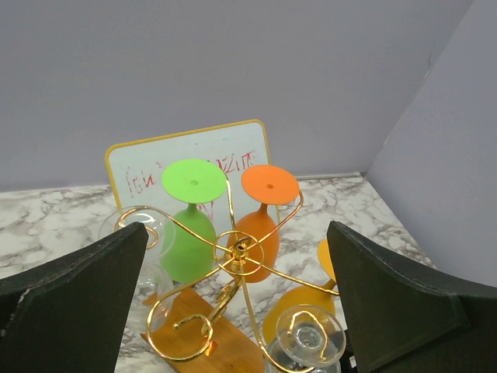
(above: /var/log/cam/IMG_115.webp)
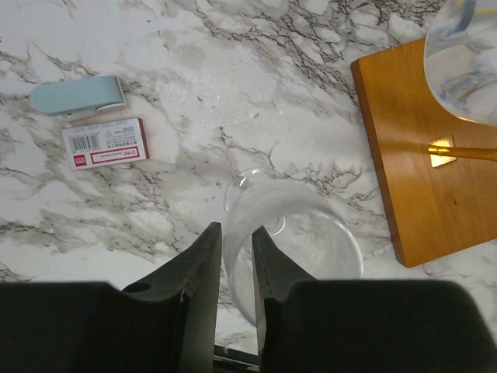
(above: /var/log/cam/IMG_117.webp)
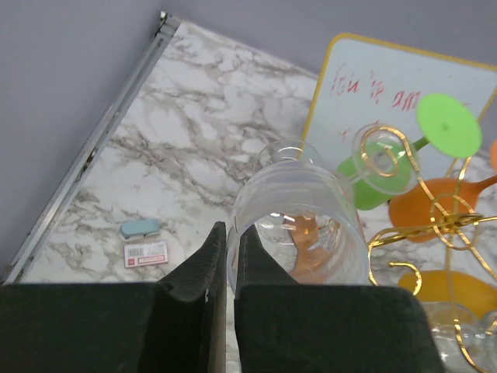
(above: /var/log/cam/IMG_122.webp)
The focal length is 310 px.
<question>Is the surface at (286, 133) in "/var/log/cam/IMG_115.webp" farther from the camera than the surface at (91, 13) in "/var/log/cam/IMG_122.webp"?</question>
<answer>yes</answer>
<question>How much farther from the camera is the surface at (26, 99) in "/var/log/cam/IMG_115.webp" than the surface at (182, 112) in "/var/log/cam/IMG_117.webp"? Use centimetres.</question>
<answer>29</answer>
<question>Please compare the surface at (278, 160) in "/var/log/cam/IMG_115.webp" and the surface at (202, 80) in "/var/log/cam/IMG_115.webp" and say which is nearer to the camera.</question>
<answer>surface at (202, 80) in "/var/log/cam/IMG_115.webp"</answer>
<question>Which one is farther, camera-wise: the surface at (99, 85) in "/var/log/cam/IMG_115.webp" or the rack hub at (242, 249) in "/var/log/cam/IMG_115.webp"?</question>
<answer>surface at (99, 85) in "/var/log/cam/IMG_115.webp"</answer>
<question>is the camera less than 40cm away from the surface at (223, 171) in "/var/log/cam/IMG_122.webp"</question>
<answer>no</answer>
